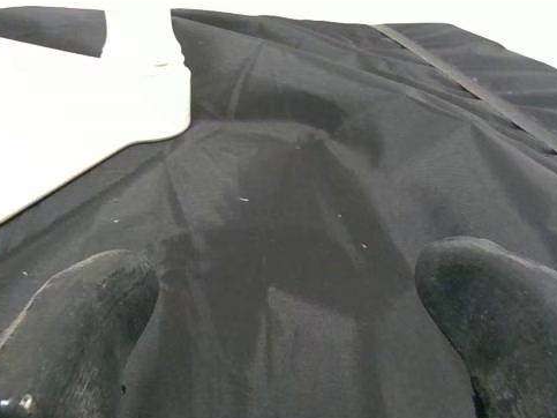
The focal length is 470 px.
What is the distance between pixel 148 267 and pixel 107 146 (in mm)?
236

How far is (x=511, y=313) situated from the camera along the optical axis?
7.7 centimetres

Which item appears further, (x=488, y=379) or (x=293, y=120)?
(x=293, y=120)

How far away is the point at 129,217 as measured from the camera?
0.253 metres

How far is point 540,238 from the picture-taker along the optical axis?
238 mm

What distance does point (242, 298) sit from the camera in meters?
0.212

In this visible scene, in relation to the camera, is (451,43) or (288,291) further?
(451,43)

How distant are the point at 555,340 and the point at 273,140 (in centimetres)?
27.7

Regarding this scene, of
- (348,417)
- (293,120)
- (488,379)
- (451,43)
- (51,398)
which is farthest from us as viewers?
(451,43)

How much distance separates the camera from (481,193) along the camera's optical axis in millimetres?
263

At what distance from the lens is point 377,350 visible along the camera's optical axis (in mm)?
192

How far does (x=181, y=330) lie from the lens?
0.635ft

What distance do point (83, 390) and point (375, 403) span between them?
0.132m

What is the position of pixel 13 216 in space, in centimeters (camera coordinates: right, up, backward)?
(-14.4, -0.4, -24.6)

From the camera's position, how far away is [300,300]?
213mm

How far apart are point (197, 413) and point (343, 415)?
2.04 inches

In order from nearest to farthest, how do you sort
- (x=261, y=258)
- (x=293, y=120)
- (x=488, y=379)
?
(x=488, y=379)
(x=261, y=258)
(x=293, y=120)

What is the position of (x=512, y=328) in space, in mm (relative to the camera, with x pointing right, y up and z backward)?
(37, -19, -77)

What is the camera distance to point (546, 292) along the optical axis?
0.073m

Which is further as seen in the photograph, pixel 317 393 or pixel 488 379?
pixel 317 393

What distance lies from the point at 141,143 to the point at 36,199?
0.084m

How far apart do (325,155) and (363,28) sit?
0.238 meters

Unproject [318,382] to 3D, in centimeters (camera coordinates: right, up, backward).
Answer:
(1.5, -6.6, -17.8)
